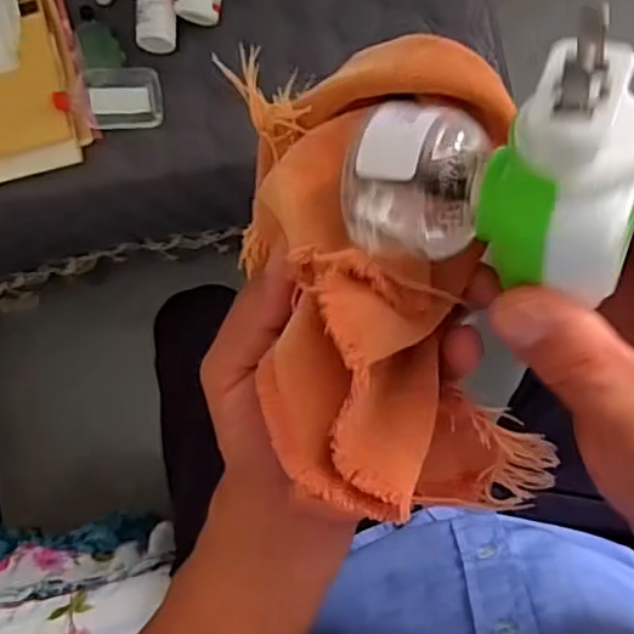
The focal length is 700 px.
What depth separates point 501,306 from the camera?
0.201 m

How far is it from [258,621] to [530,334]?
17.6cm

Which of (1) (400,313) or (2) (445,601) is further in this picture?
(2) (445,601)

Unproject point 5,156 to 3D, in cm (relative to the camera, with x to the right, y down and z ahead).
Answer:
(-28.1, -14.1, 68.0)

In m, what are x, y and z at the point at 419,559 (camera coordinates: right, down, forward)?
(0.065, 0.154, 0.423)

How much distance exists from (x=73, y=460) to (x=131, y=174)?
0.780m

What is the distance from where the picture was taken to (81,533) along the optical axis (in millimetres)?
917

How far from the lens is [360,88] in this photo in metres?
0.249

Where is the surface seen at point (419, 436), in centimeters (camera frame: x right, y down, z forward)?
(3.6, 4.2, 23.6)

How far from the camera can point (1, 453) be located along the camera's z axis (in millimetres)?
1254

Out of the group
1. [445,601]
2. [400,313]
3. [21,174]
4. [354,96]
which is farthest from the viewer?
[21,174]

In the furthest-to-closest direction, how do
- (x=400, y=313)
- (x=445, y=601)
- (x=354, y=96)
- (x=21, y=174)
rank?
(x=21, y=174) > (x=445, y=601) > (x=354, y=96) > (x=400, y=313)

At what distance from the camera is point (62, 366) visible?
1304 millimetres

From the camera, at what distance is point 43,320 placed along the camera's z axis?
1277mm

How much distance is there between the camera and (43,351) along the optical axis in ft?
4.211

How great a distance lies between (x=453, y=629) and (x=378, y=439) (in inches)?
6.28

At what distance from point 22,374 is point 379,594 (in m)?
1.037

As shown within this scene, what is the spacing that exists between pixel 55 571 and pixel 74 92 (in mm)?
464

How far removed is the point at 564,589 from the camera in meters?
0.354

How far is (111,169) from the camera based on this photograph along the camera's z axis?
702 mm

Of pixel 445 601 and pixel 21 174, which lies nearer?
pixel 445 601

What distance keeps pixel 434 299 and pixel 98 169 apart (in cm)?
53.9
